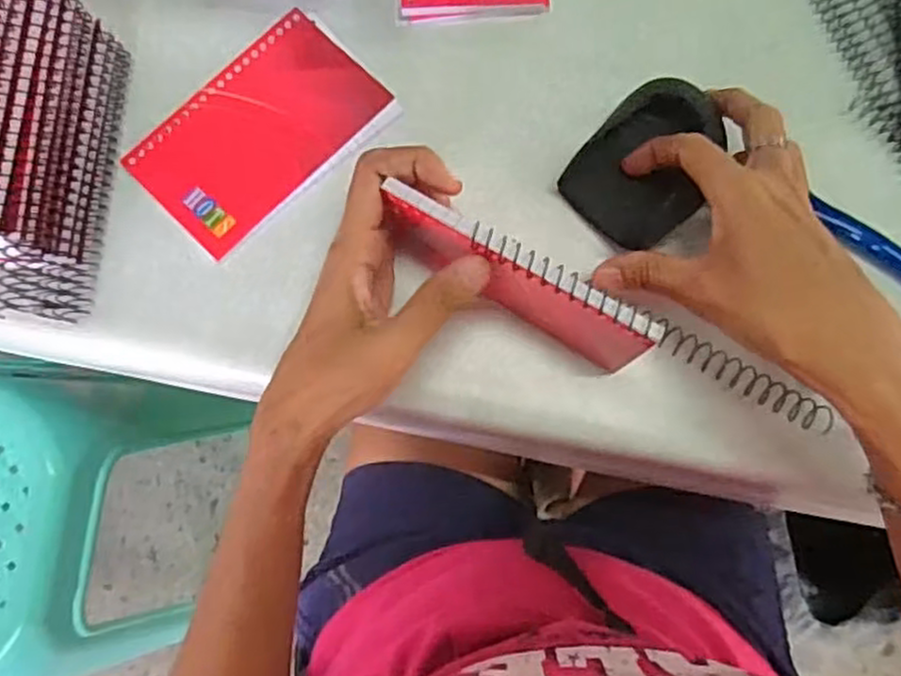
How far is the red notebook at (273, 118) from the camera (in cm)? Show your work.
Edge pixels: (167, 213), (347, 52)
Real span ≈ 13.4 cm
Span in pixels = √((347 − 167)² + (213 − 52)²) = 241 px
Focal length ≈ 730 px
Distance = focal length × real span ÷ span in pixels = 730 × 13.4 ÷ 241 = 40.6 cm
